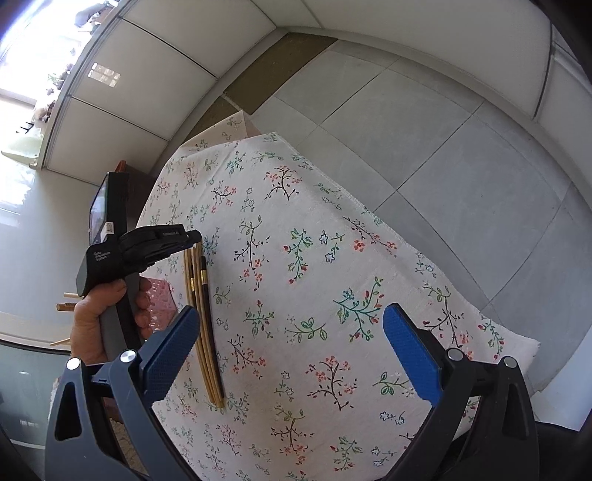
Seen from the camera, point x=191, y=217 lies further off than point x=298, y=277 by about 5.2 inches.
In this image, the depth of point x=398, y=244 is roughly 8.1 inches.
From the lens, point x=372, y=392 is about 6.1 inches away.
Point x=438, y=361 and point x=226, y=323 are 9.7 inches apart.
Point x=438, y=361 sits 2.4 inches from the camera.
The z-distance from the camera to point x=226, y=323 is 10.2 inches.
The camera sees point x=259, y=318 at a depth of 9.2 inches.
